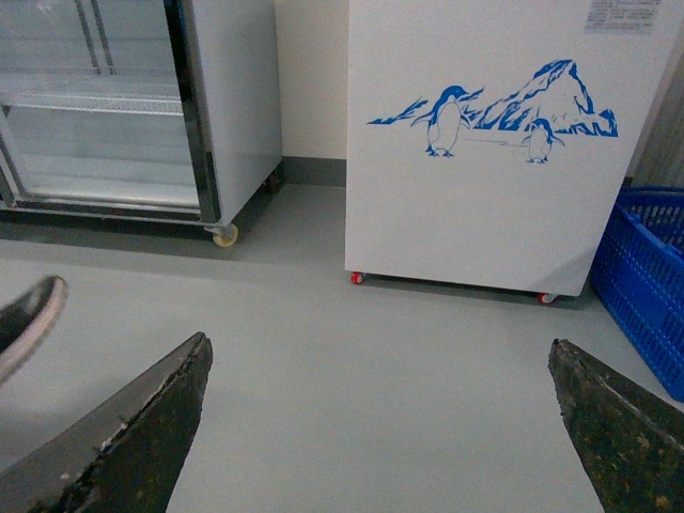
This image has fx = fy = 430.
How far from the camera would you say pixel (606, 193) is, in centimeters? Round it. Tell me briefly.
The distance between the lens and pixel (606, 193) is 76 cm.
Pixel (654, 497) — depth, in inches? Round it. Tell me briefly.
Measured from the camera, pixel (654, 497) is 3 in away.
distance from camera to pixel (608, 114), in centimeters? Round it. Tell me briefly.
In this image, the depth of pixel (608, 114) is roughly 69 cm.
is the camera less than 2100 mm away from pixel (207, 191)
yes
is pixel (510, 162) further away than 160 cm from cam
no
